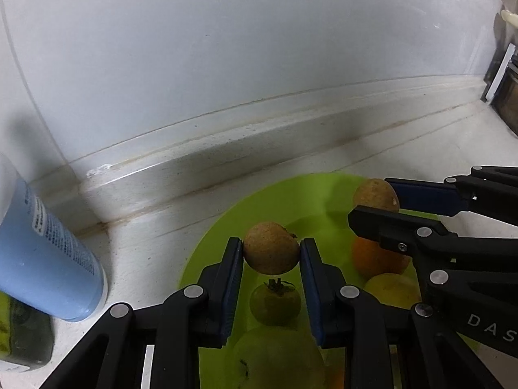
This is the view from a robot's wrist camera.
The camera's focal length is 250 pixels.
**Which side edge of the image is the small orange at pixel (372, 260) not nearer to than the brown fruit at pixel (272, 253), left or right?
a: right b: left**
b

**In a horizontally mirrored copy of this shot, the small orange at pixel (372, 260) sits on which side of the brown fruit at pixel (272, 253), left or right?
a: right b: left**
b

